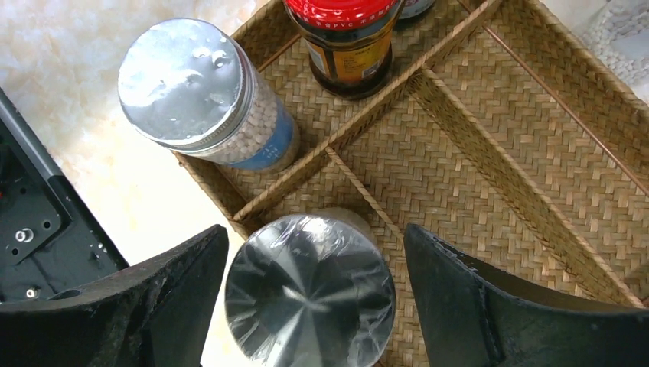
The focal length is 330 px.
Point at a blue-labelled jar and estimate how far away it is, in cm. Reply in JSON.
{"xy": [192, 84], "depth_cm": 13.9}
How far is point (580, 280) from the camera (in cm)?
25.5
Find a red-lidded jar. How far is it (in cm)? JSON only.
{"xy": [348, 30], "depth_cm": 16.0}
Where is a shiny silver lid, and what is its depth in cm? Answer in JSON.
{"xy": [310, 294], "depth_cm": 12.8}
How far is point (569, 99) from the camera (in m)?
0.257
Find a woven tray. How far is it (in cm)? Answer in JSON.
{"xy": [490, 153], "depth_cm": 23.2}
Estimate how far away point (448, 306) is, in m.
0.100
